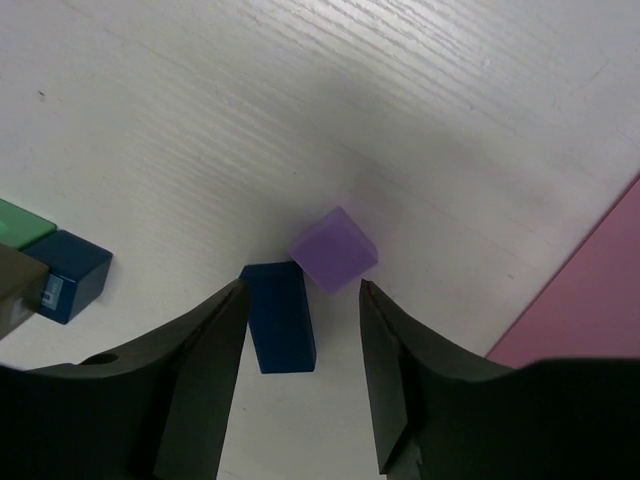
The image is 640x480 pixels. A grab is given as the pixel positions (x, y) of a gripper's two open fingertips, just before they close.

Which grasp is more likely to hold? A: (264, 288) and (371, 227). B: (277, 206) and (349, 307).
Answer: B

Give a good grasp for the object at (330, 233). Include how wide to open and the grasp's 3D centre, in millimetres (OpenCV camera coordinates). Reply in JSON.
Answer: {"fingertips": [[303, 196], [354, 296]], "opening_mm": 57, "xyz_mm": [5, 2, 188]}

